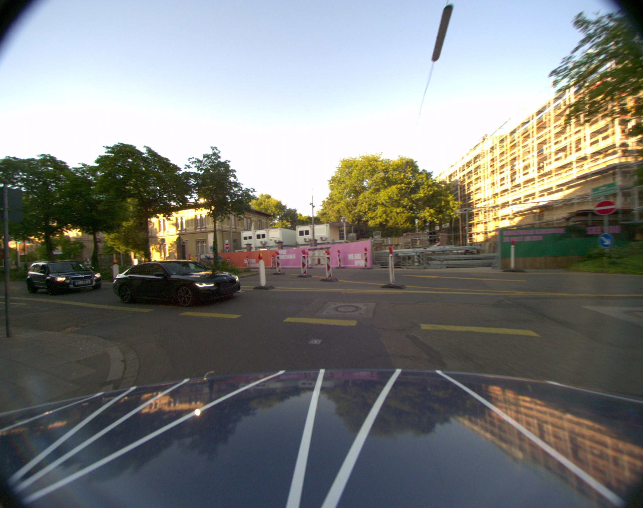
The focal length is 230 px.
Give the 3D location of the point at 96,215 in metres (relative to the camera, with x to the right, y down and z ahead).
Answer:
(-18.34, -3.34, 18.31)

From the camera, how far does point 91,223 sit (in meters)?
17.8

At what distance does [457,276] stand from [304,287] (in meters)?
7.21

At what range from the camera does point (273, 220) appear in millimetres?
67236

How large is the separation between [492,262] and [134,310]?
683 inches

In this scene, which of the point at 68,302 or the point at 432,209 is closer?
the point at 68,302

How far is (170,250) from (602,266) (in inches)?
1928

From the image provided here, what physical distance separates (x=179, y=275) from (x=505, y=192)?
46.7m

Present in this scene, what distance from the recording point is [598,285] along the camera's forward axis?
23.4 feet

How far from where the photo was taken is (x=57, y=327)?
6.00 m

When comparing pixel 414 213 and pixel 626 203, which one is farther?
pixel 414 213

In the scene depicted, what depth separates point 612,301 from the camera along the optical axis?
548 centimetres

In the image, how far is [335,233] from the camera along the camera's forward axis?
3182 centimetres

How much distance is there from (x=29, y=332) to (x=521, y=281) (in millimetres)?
15145

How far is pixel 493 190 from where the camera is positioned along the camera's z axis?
40.0m

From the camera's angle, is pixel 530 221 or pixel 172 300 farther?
pixel 530 221

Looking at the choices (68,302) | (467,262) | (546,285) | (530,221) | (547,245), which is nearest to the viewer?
(546,285)

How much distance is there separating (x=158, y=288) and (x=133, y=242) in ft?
146

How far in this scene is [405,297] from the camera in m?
6.91

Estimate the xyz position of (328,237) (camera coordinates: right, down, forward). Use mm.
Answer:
(777, -2666, 32043)

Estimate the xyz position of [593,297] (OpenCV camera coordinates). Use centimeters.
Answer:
(713, 106, 594)

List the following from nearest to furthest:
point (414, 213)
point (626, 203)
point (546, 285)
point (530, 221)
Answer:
point (546, 285)
point (626, 203)
point (530, 221)
point (414, 213)

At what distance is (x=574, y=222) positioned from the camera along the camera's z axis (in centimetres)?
1270
